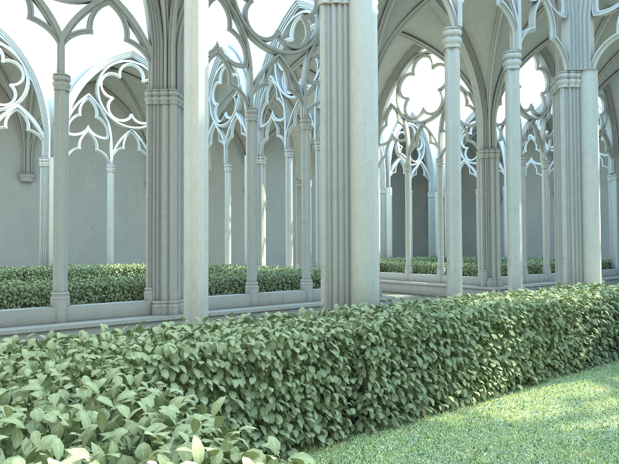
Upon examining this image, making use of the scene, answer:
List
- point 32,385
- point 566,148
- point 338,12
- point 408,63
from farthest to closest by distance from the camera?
1. point 408,63
2. point 566,148
3. point 338,12
4. point 32,385

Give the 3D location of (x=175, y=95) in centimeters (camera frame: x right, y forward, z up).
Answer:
(-222, 884, 225)

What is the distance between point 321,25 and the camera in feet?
17.1

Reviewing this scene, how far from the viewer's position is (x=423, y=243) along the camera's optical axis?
31936mm

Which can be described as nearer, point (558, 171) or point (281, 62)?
point (558, 171)

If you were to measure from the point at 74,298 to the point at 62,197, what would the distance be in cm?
163

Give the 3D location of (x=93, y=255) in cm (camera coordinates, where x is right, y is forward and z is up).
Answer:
(-824, 2043, -91)

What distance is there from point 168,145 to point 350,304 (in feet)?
16.7

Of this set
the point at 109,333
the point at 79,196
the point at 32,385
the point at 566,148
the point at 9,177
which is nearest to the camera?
the point at 32,385

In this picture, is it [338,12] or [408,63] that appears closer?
[338,12]

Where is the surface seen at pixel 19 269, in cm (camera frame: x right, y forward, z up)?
(-772, 1425, -99)

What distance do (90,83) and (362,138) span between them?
18355 millimetres

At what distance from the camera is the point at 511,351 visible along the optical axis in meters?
5.08

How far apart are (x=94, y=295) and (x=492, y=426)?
6.86 metres

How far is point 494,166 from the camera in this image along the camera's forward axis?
1447 centimetres

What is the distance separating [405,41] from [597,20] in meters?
5.28

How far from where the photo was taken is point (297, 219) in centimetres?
2116

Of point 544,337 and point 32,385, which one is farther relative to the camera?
point 544,337

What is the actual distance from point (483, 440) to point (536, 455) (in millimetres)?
398

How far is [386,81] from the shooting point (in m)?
17.6

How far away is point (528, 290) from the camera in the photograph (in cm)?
636

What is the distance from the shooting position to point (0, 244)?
730 inches

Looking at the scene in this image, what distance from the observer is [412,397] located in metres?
4.21
